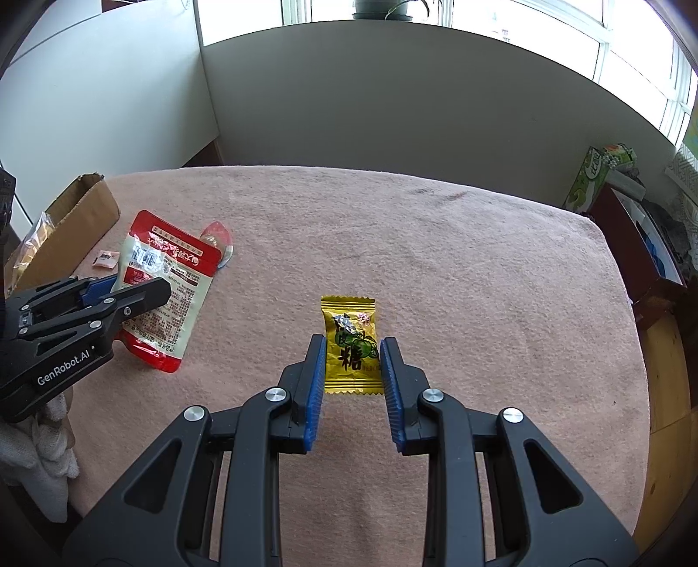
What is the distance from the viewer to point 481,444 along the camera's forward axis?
6.2 centimetres

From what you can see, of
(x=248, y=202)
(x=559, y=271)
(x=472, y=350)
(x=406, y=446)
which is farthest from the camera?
(x=248, y=202)

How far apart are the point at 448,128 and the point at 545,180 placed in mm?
325

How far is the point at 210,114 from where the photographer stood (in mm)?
632

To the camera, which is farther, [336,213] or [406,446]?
[336,213]

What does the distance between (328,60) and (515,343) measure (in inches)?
26.52

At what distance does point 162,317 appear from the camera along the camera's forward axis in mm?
144

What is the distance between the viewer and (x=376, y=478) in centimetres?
10.4

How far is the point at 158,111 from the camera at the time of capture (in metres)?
0.439

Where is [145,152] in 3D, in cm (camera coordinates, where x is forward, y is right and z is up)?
(45.3, -49.0, 29.5)

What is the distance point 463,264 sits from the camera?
18.7 cm

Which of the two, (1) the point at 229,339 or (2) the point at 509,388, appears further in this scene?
(1) the point at 229,339

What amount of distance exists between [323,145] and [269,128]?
17.1cm

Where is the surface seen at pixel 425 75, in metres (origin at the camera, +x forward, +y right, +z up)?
(0.475, 0.173, 0.460)

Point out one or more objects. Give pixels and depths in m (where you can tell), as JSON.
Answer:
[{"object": "small red-wrapped snack", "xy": [217, 244], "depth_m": 0.190}, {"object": "yellow candy packet", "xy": [351, 344], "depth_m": 0.117}, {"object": "green carton", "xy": [595, 174]}, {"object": "dark side cabinet", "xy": [632, 244]}]

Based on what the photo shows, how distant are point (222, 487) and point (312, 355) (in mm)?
96

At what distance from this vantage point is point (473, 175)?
2.116ft

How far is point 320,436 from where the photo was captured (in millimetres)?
119
